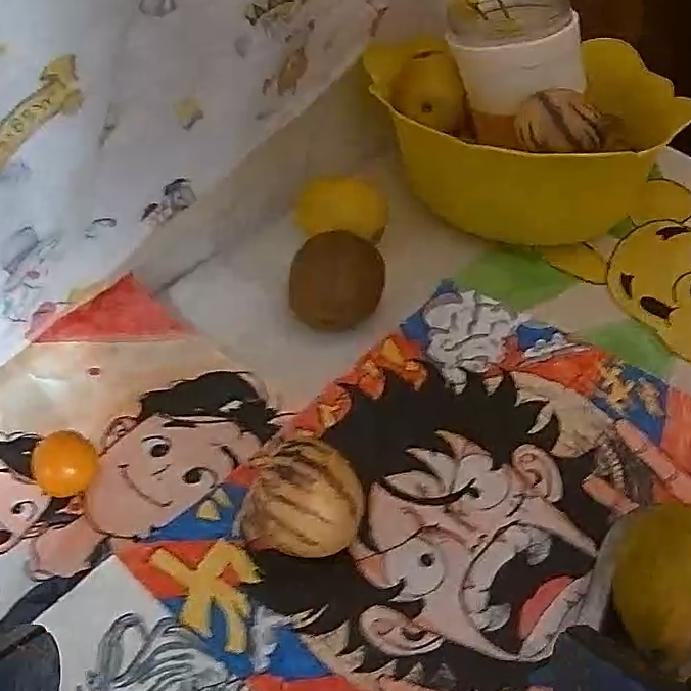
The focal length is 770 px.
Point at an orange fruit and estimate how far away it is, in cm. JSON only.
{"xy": [66, 460], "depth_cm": 37.6}
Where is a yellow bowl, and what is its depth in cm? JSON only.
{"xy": [514, 197], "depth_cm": 43.1}
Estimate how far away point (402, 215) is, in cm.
51.7
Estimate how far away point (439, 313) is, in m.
0.453
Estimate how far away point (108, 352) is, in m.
0.452
